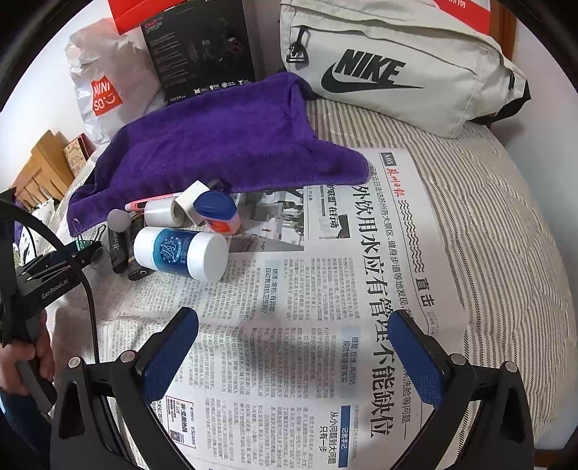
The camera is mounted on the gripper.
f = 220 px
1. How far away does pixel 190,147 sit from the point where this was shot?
approx. 0.253m
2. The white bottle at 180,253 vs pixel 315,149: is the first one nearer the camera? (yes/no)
yes
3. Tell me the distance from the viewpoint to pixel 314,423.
approx. 0.105m
